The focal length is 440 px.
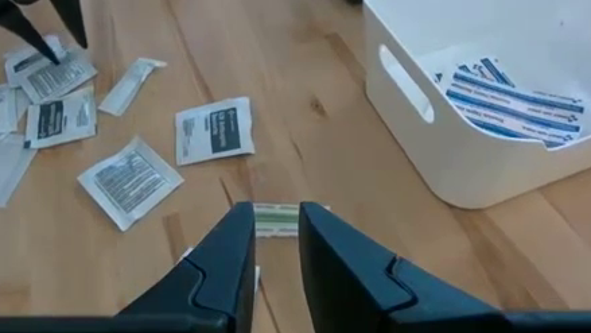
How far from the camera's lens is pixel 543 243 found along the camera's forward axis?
26.1 cm

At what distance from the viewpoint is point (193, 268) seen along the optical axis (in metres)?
0.070

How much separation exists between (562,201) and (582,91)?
0.291 feet

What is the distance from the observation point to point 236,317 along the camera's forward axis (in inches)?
2.57

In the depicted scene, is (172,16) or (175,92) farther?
(172,16)

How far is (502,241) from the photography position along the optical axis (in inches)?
10.31

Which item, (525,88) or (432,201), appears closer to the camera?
(432,201)

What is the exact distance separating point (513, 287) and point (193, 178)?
0.196 metres

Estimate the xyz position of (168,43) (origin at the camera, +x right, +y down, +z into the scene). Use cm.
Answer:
(-11.0, -10.6, 36.6)

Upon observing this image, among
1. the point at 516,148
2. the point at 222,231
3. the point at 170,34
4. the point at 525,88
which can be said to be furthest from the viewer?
the point at 170,34

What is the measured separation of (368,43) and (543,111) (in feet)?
0.402

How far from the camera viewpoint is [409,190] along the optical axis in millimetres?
281

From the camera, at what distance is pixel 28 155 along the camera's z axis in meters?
0.305

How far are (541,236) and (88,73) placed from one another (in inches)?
13.49

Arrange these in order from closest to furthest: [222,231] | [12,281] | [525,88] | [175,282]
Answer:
[175,282] → [222,231] → [12,281] → [525,88]

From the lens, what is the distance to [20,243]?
267mm

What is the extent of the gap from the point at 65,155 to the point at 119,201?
0.065 m

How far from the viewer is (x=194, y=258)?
0.243ft

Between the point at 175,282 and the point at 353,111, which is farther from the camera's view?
the point at 353,111

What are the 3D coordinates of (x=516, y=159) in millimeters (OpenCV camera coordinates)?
(104, -3, 221)

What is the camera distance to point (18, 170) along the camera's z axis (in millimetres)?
298

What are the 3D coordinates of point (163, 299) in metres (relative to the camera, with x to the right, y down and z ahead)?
(-0.019, 0.019, 0.060)

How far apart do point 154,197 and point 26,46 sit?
22.1 cm
